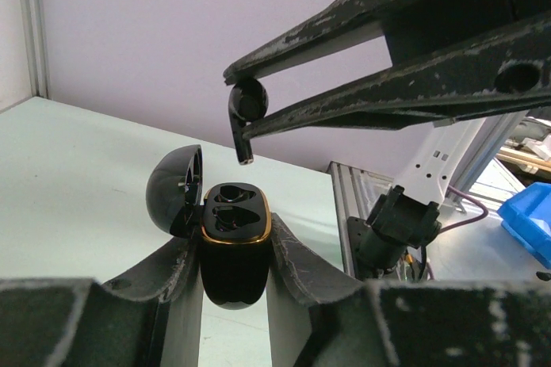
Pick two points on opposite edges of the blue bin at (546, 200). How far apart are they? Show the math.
True span: about 16.0 cm
Edges: (536, 182), (536, 258)
Apparent span = 258 - 182 = 76 px
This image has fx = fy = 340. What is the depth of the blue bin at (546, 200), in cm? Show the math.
Distance from the camera = focal length * true span / apparent span = 340 * 16.0 / 76 = 71.6 cm
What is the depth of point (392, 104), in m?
0.100
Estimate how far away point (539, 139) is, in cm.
121.3
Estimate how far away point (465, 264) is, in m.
0.612
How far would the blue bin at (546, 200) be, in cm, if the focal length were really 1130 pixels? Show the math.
Distance from the camera = focal length * true span / apparent span = 1130 * 16.0 / 76 = 237.9 cm
